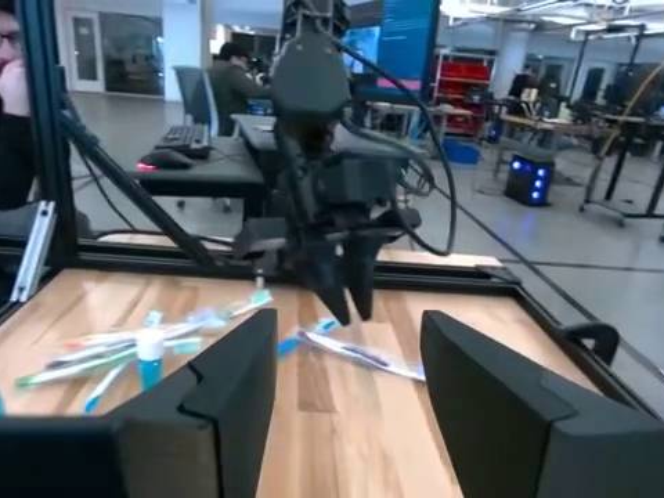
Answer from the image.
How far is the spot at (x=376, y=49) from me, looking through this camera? Around 105.0 centimeters.
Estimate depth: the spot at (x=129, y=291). Around 64.0 centimeters.
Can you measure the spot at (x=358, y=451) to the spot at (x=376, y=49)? Around 91.3 centimeters.
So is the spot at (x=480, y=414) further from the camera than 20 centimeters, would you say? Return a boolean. False
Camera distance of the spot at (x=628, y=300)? Around 295.2 centimeters.
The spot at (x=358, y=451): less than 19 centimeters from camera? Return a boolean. False
